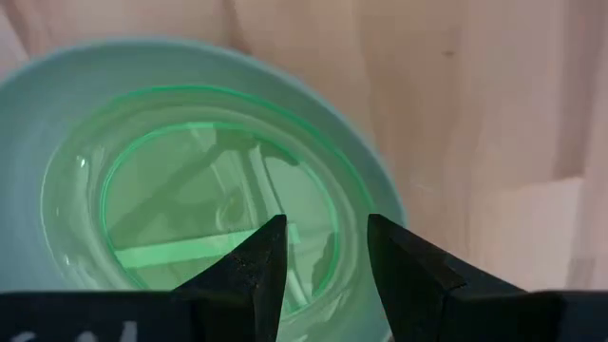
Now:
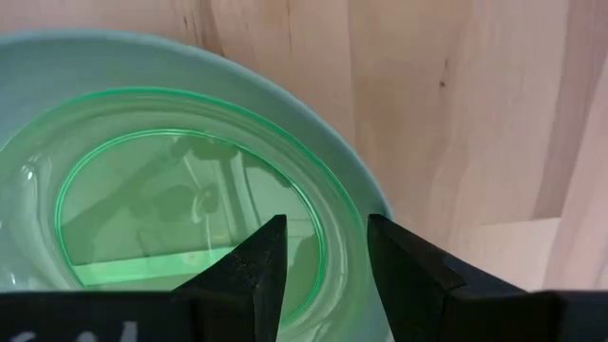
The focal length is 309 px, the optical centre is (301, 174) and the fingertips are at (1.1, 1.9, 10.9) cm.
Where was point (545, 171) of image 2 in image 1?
[561, 130]
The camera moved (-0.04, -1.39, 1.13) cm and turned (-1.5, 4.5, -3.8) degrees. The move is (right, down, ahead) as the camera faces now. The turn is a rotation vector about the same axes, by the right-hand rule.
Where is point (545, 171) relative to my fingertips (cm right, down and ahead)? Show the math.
Same point in image 1: (561, 130)
Lens distortion: small
With the camera's turn undone = (561, 130) rotated by (1.5, -4.5, 3.8) degrees = (525, 140)
Parallax in y = 140 − 171 = -31 px
Pixels from centre = 140 − 174 = -34 px
Depth = (focal length × move down − pixels from centre × move ahead) / parallax = (309 × (-1.39) − (-34) × 1.13) / (-31) = (-429.51 − (-38.42)) / (-31) = -391.09 / (-31) = 12.6 cm
Right of the camera ≈ 10.1 cm
Down from the camera ≈ -0.1 cm
Offset = (right, down, depth) − fingertips = (10.1, -0.1, 12.6) − (1.1, 1.9, 10.9) = (9.0, -2.0, 1.7) cm
Between the fingers? no
